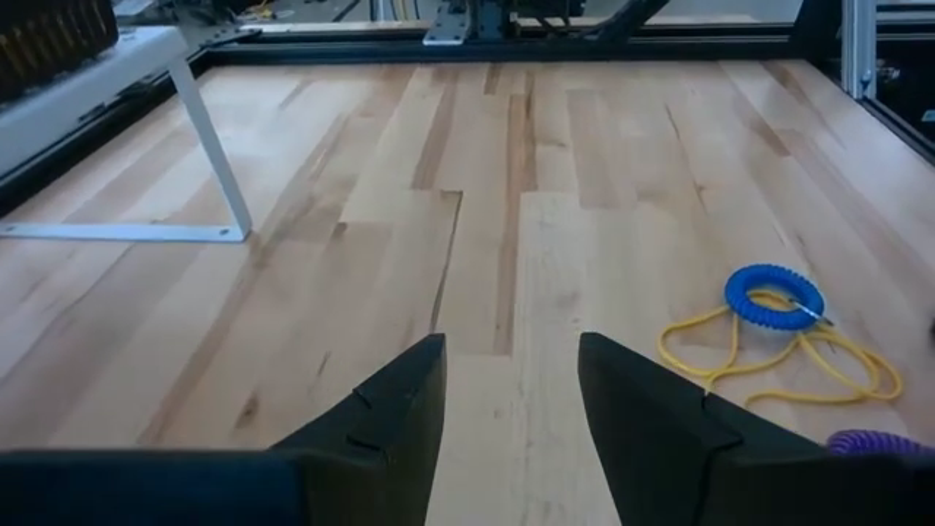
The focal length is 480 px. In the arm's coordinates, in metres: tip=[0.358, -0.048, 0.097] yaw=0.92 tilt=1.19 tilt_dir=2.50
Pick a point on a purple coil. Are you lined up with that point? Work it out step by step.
Purple coil: at (868, 440)
Going straight down, the gripper lands: below the picture
Gap right in the picture ≈ 0.155 m
Gap up in the picture ≈ 0.030 m
Picture right, in the arm's axes = (cos(yaw), sin(yaw)) = (cos(0.92), sin(0.92)) = (0.606, 0.796)
Picture up, in the arm's axes = (-sin(yaw), cos(yaw)) = (-0.796, 0.606)
Move = gap right * picture right + gap up * picture up = 0.155 * (0.606, 0.796) + 0.030 * (-0.796, 0.606) = (0.070, 0.142) m
Target = tip + move = (0.358, -0.048) + (0.070, 0.142) = (0.428, 0.094) m
Distance to move = sqrt(0.070^2 + 0.142^2) = 0.158 m
Lined up (within 0.02 m)? 0.158 >= 0.02, so no
